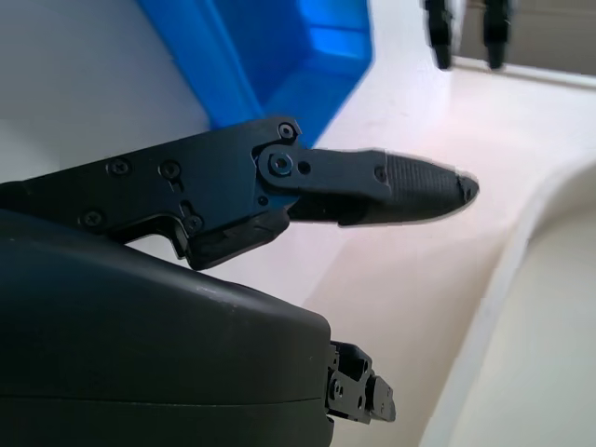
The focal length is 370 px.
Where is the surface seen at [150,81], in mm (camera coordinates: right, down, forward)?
(-108, -99, 253)

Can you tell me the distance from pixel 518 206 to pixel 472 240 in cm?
15.8

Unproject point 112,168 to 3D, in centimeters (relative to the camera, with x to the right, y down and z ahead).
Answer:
(-3.8, -1.1, 7.2)

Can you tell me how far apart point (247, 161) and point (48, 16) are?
0.191 metres

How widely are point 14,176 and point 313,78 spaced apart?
0.256 m

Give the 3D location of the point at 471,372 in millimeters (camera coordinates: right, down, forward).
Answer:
(262, 233, 574)

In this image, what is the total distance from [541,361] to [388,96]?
0.606 meters

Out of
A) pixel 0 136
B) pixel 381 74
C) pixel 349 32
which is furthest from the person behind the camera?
pixel 381 74

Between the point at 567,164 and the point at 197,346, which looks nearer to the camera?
the point at 197,346

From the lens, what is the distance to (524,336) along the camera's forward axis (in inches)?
29.77

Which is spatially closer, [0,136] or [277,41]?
[0,136]

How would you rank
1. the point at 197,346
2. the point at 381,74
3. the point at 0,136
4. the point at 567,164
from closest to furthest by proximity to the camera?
the point at 197,346, the point at 0,136, the point at 381,74, the point at 567,164

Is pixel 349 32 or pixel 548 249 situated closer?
pixel 349 32

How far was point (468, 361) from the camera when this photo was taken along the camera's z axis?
1.908ft

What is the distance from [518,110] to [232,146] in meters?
1.241

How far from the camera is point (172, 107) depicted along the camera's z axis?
27.4cm

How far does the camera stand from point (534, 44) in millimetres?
1372

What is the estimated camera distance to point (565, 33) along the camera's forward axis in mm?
1307

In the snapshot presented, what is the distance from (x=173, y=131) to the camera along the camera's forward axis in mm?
281

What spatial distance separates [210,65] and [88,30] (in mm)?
71

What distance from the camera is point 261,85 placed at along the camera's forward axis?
342 mm

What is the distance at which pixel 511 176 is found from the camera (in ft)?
3.183

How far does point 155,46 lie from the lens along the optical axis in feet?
0.812
